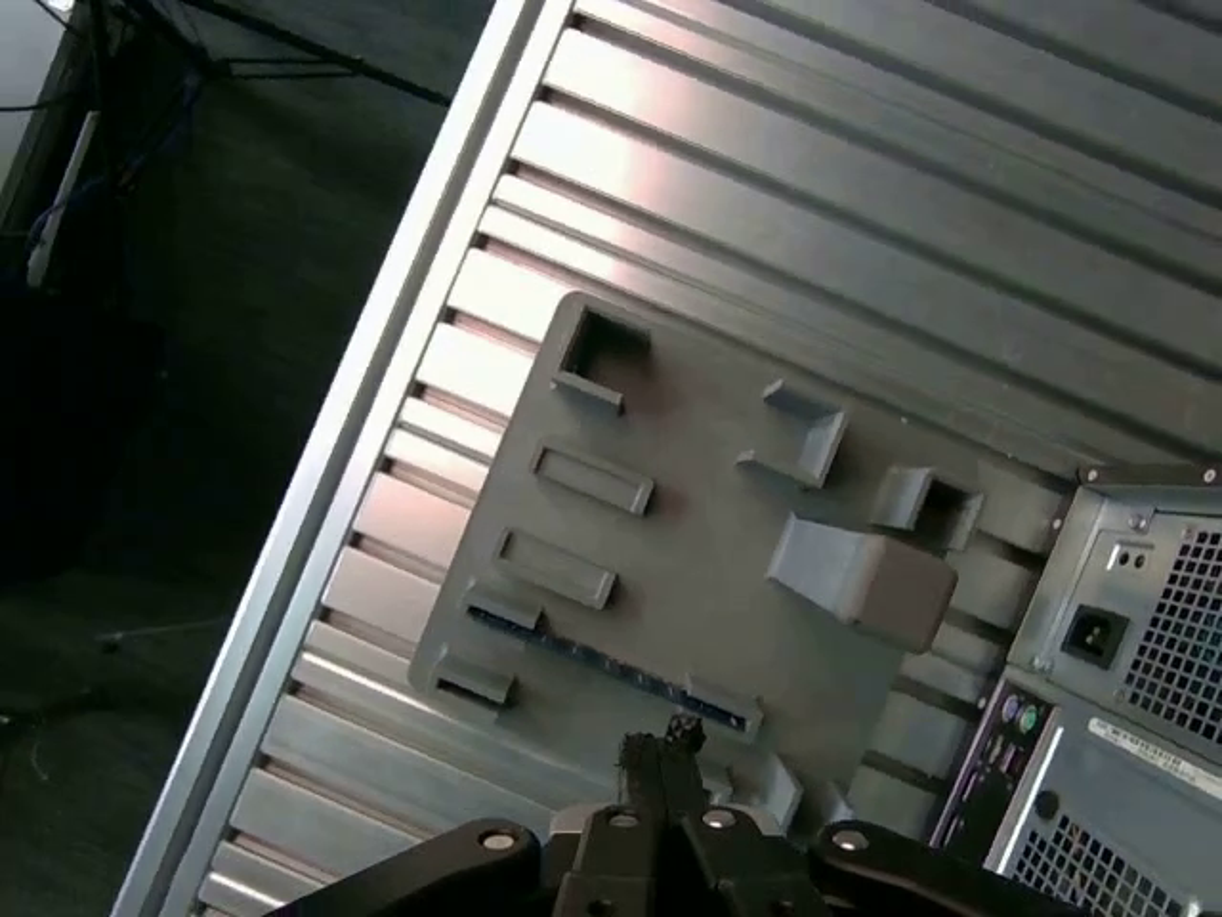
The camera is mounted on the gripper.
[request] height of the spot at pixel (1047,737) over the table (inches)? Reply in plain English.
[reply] It's 2.3 inches up.
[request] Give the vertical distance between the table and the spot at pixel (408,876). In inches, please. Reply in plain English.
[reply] Its height is 10.8 inches.
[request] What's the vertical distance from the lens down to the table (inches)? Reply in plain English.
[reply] It's 14.5 inches up.
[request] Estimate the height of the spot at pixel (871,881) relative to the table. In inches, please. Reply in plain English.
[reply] Its height is 10.5 inches.
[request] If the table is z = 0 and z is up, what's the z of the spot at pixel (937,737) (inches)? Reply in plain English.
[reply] It's 0.0 inches up.
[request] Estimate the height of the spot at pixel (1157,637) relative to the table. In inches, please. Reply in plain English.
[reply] Its height is 2.8 inches.
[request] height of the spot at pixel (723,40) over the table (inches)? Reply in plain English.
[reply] Its height is 0.0 inches.
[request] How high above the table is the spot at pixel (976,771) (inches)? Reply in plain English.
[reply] Its height is 0.8 inches.
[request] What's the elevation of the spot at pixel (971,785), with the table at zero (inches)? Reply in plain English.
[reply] Its height is 0.8 inches.
